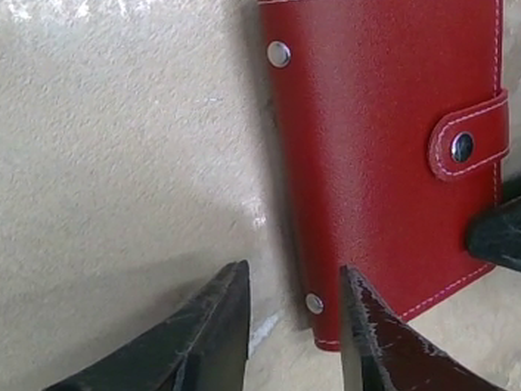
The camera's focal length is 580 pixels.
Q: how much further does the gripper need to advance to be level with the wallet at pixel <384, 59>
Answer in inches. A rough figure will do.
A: Roughly 2 in.
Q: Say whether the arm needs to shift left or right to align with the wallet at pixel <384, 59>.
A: Right, I think.
